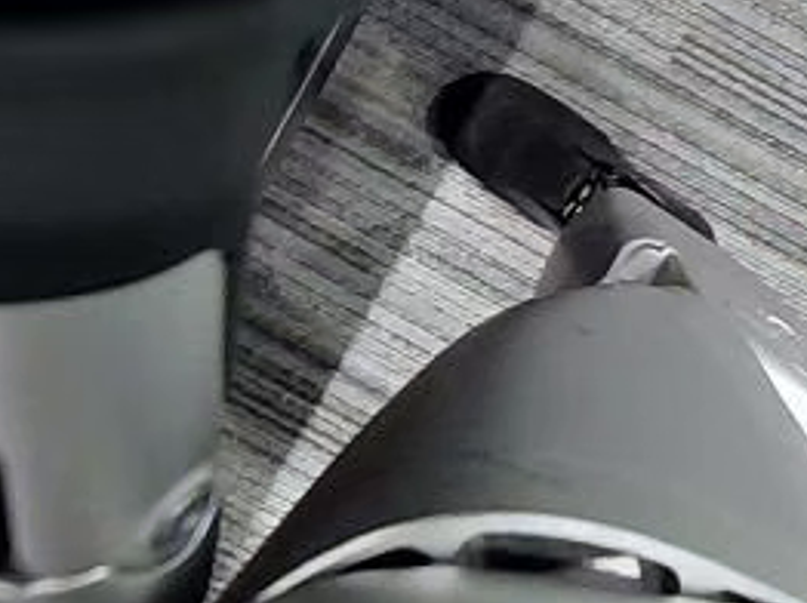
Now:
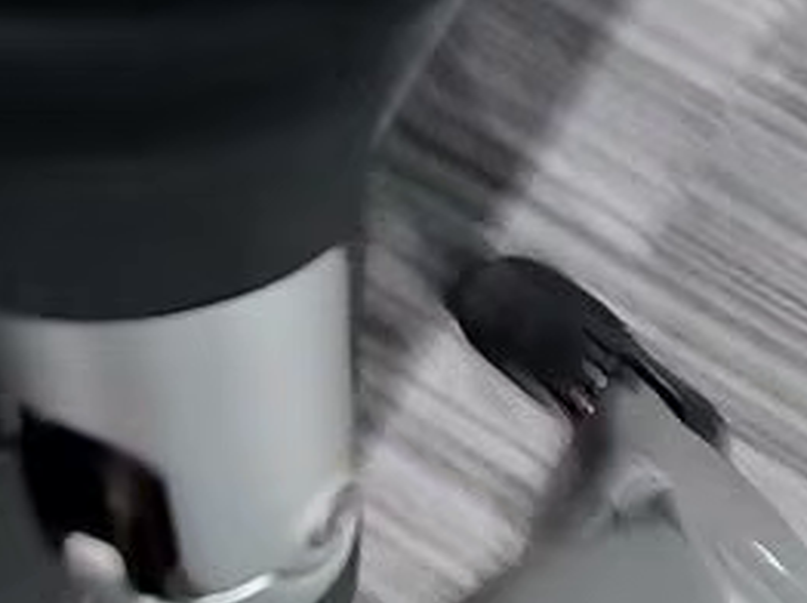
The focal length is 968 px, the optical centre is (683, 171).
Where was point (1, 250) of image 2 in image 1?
on the gripper
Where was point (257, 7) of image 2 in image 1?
on the gripper
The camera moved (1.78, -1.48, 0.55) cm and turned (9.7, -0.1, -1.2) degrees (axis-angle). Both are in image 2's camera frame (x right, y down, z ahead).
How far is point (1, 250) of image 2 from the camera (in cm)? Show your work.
Match in image 1: it moves with the camera, so can't triangulate
Estimated depth ≈ 7.3 cm
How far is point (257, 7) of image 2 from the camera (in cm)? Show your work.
Match in image 1: it moves with the camera, so can't triangulate
Estimated depth ≈ 6.6 cm
